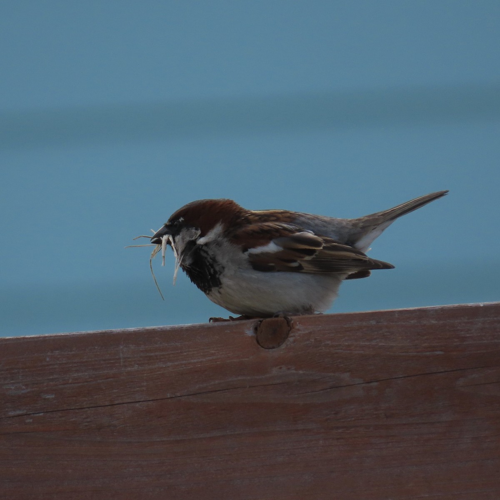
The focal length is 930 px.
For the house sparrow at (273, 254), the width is 49 millimeters.
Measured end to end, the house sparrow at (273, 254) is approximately 138 millimeters.
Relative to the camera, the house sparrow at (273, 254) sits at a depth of 430 millimeters.
